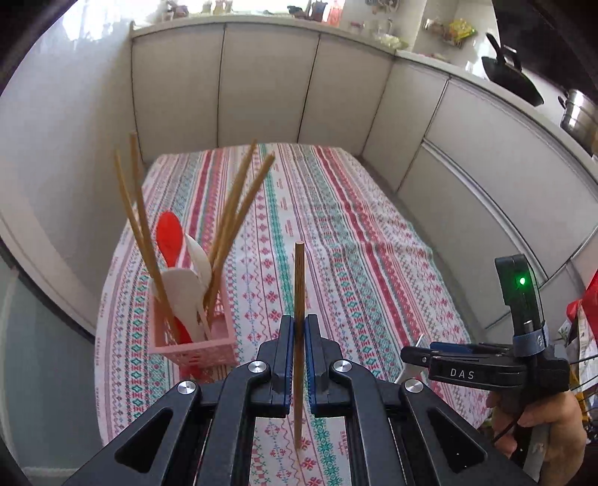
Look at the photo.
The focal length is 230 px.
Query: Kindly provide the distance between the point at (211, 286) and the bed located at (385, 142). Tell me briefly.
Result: I don't see a bed.
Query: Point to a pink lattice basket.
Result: (209, 348)
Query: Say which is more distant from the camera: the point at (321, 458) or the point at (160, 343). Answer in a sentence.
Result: Comparing how far the point at (321, 458) and the point at (160, 343) are from the camera, the farther is the point at (321, 458).
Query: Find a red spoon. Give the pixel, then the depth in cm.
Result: (169, 239), 18.5 centimeters
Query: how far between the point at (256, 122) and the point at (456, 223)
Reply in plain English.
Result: Straight-line distance, the point at (256, 122) to the point at (456, 223): 97.0 centimeters.
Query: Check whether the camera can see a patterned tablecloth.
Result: Yes.
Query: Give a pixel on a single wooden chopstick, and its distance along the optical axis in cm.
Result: (299, 277), 13.2 centimeters
